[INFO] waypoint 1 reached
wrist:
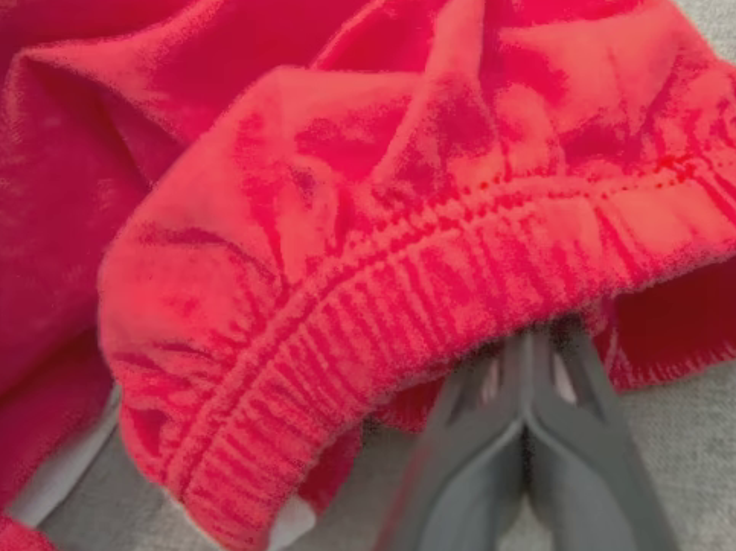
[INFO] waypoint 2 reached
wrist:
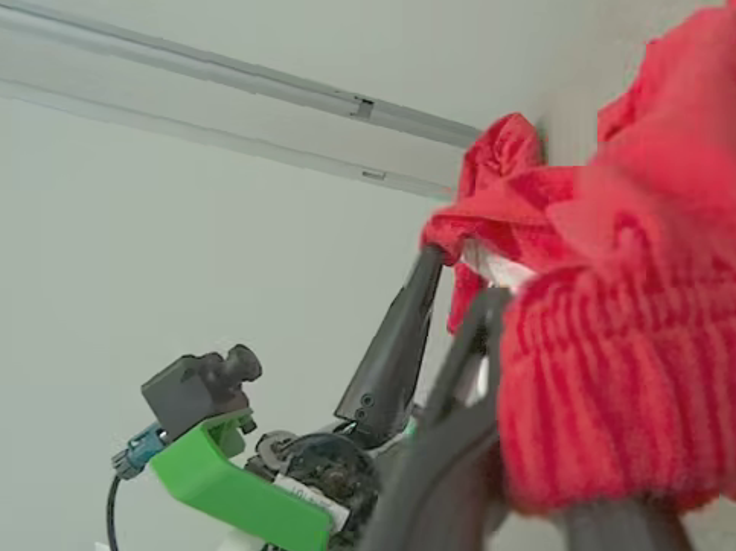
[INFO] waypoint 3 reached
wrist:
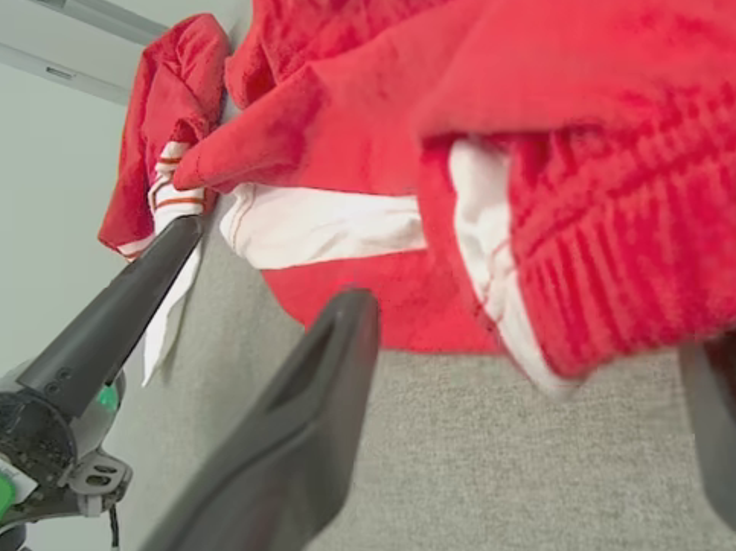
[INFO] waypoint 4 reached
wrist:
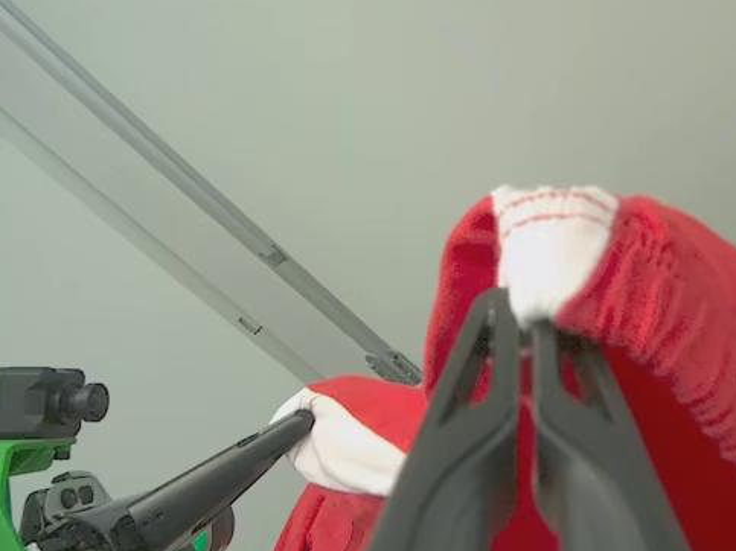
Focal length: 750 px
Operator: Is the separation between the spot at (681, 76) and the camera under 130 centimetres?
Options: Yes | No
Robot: Yes
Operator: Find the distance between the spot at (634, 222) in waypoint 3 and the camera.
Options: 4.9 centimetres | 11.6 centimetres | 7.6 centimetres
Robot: 7.6 centimetres
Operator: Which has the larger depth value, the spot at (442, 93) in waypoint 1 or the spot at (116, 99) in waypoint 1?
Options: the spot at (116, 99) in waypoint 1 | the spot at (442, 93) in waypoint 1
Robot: the spot at (116, 99) in waypoint 1
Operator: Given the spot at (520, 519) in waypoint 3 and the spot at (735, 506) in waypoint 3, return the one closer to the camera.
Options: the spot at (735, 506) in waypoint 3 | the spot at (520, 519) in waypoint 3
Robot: the spot at (735, 506) in waypoint 3
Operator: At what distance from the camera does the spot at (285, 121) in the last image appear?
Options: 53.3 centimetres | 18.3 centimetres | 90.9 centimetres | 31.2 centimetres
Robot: 90.9 centimetres
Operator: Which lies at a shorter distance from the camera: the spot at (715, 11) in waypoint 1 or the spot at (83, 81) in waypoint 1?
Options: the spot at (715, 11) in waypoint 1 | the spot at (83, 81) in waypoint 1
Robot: the spot at (83, 81) in waypoint 1
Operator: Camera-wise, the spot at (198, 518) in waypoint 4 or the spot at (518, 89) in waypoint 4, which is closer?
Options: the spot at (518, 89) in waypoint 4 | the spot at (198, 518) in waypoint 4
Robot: the spot at (198, 518) in waypoint 4
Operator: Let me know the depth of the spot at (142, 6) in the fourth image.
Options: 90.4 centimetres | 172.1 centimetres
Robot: 90.4 centimetres
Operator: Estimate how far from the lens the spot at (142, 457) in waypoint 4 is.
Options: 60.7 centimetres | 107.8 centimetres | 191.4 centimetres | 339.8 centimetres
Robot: 107.8 centimetres
